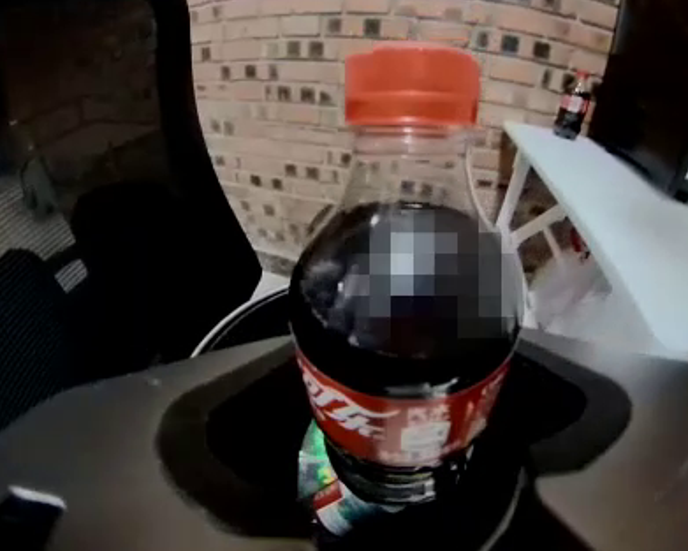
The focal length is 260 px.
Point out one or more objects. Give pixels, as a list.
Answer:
- black office chair (41, 199)

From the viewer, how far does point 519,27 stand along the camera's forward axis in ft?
1.038

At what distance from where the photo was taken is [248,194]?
0.918 m

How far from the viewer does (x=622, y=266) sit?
0.155m

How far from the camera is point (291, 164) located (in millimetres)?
771

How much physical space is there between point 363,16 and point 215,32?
452 mm

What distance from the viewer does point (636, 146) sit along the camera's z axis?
263 millimetres

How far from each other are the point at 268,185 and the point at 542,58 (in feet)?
2.884

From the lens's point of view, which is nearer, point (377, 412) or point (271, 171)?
point (377, 412)

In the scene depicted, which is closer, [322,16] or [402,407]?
[402,407]

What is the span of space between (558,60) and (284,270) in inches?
46.26

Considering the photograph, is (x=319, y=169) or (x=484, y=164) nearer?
(x=484, y=164)

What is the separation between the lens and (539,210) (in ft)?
1.961

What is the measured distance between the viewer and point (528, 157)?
0.335 m

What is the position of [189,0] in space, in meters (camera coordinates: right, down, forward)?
(-0.512, -0.747, 0.474)

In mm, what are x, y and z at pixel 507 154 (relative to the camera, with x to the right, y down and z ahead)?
(411, -291, 535)

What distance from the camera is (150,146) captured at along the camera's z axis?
24.9 centimetres

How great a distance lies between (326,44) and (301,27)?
0.082 metres
